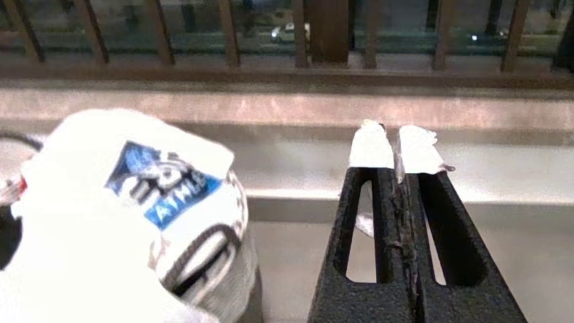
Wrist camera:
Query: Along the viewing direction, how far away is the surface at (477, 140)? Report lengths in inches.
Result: approx. 32.3 in
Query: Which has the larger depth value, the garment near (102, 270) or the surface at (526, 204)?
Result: the surface at (526, 204)
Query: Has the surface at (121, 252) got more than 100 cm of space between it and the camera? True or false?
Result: false
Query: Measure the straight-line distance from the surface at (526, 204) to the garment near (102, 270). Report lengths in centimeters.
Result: approx. 80.1 cm
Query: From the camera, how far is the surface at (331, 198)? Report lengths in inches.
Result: approx. 39.0 in
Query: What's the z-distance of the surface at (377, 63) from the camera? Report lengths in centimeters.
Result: approx. 88.1 cm
